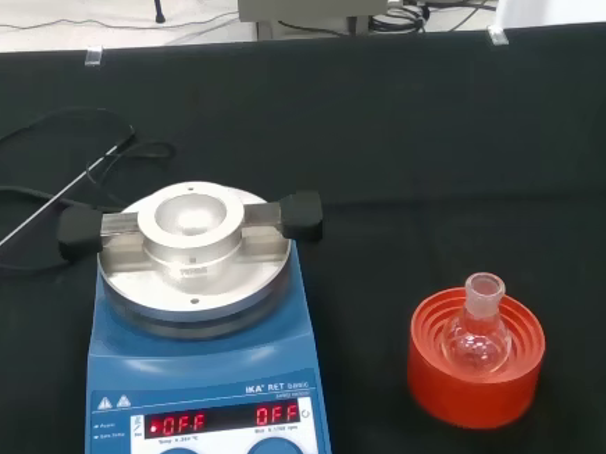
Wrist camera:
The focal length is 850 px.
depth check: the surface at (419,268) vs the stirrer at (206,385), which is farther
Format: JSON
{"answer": "surface at (419,268)"}
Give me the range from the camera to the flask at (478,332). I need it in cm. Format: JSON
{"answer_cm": 59.9}
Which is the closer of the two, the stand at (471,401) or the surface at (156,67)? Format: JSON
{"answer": "stand at (471,401)"}
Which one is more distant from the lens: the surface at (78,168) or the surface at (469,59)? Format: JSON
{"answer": "surface at (469,59)"}
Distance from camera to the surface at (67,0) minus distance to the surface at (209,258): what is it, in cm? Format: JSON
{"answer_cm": 232.2}
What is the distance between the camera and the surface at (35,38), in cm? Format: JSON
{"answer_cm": 270.7}
